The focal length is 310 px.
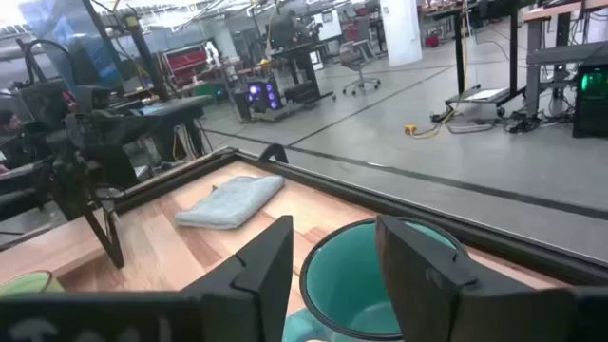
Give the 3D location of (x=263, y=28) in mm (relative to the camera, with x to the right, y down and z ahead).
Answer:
(-615, -2134, 4557)

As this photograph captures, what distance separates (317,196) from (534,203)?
1.612 m

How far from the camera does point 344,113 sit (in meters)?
4.222

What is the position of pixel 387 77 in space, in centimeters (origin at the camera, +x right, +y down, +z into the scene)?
(142.5, -165.1, 533.2)

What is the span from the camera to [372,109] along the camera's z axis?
404.8 centimetres

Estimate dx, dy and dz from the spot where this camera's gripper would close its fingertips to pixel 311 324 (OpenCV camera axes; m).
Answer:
(-0.007, 0.081, 0.093)

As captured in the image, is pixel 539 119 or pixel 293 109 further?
pixel 293 109

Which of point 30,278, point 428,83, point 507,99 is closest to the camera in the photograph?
point 30,278

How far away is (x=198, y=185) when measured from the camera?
0.721 metres

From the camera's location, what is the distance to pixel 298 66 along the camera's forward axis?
4888 mm

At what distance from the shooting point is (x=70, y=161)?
0.534 m

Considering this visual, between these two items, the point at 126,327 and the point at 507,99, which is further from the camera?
the point at 507,99

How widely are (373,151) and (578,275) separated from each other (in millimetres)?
2633

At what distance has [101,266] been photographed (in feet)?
1.625

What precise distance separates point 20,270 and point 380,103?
4197 mm

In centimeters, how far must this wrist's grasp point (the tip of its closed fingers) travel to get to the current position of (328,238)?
14.5

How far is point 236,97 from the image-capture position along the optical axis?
4.960m

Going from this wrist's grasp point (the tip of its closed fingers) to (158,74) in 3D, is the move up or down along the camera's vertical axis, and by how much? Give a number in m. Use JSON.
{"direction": "up", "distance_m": 0.484}

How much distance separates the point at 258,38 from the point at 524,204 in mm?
4102

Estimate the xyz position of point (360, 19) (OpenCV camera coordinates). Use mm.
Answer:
(892, -2459, 4919)

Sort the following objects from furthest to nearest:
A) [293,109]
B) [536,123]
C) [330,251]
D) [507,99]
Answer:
[293,109] → [507,99] → [536,123] → [330,251]

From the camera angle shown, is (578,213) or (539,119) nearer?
(578,213)

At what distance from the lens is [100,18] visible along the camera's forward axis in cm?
79.6

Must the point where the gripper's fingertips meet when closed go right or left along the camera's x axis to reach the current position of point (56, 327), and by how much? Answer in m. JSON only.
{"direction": "left", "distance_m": 0.040}

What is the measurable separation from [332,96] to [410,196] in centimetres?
355.4

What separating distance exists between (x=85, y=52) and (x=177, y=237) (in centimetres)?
78.6

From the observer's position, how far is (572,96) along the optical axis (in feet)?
8.319
